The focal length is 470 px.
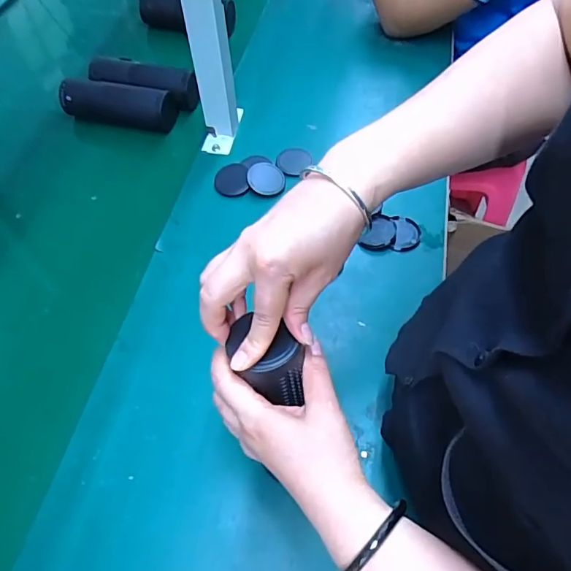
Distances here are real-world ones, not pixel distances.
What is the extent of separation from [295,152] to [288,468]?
47.6cm

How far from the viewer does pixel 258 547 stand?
40.6 centimetres

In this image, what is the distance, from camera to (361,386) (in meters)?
0.479

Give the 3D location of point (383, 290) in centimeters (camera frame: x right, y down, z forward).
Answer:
(11.4, 0.6, 54.0)

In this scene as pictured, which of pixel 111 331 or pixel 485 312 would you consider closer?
pixel 485 312

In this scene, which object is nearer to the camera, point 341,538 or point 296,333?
point 341,538

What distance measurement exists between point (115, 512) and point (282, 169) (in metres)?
0.448

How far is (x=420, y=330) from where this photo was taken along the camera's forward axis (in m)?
0.373

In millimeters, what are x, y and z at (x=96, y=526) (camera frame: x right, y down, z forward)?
(-170, 216, 418)

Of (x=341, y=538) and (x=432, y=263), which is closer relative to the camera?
(x=341, y=538)

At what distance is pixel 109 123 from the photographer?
2.348ft

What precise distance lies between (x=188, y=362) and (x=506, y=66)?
40.9cm

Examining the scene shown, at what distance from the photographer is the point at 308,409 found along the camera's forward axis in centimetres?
30.9

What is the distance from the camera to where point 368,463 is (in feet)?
1.431

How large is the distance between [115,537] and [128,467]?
2.29 inches

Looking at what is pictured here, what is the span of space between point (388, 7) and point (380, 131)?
2.062 ft

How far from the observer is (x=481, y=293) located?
0.930 feet

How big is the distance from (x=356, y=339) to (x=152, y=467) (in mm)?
242

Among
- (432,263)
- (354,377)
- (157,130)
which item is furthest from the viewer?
(157,130)

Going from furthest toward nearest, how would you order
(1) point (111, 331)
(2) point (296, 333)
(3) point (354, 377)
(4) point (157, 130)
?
(1) point (111, 331)
(4) point (157, 130)
(3) point (354, 377)
(2) point (296, 333)

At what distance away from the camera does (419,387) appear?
32.6 centimetres

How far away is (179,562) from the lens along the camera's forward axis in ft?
1.311

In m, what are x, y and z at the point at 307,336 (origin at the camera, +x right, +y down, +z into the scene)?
(0.015, 0.035, 0.319)
